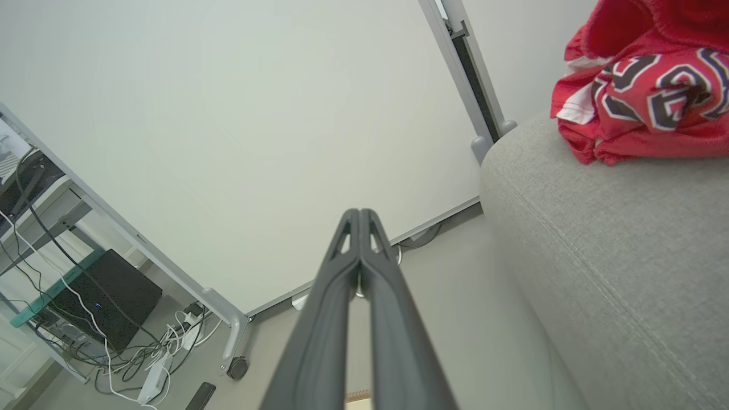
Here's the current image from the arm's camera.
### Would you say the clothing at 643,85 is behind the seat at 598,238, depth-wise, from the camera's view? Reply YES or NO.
NO

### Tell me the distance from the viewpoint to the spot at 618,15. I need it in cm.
21.1

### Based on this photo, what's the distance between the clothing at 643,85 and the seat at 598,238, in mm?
123

